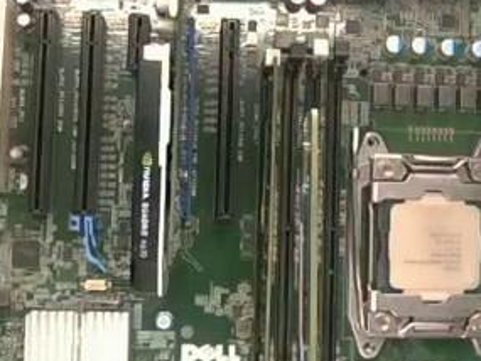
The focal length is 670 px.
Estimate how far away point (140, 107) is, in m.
0.235
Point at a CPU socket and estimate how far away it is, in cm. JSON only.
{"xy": [429, 218], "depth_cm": 30.5}
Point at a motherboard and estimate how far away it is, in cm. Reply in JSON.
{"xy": [235, 162], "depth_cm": 30.5}
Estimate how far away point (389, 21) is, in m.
0.316
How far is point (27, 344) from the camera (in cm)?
28.2
